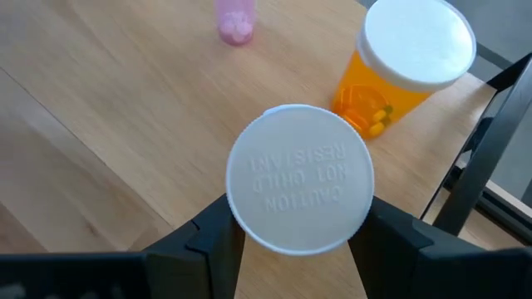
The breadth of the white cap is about 4.4 centimetres.
